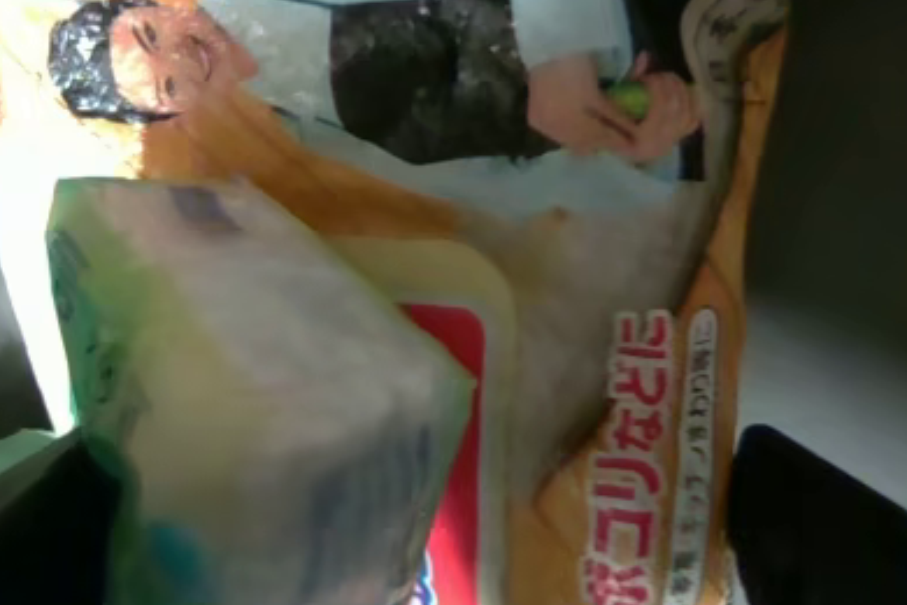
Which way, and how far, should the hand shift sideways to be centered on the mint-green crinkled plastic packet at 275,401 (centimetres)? Left 1.2 centimetres.
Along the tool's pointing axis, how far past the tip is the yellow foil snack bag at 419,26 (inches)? About 0.7 inches.
